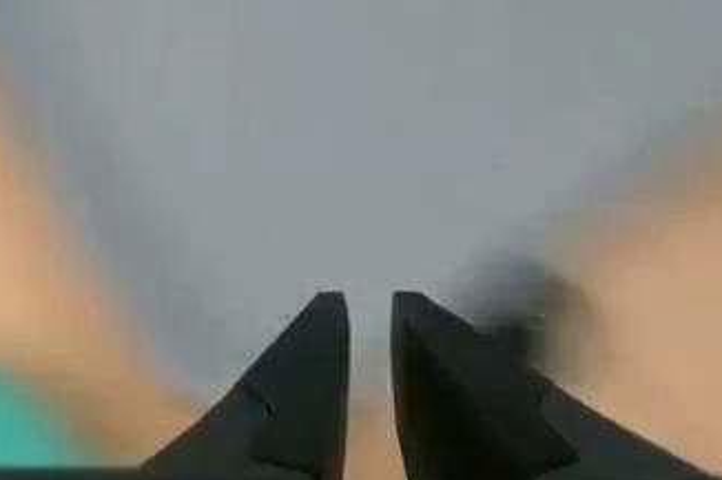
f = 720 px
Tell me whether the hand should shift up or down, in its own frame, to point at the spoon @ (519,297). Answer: Down
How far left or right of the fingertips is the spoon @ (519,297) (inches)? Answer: 3 in to the right
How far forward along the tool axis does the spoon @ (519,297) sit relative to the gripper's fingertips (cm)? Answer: Approx. 15 cm
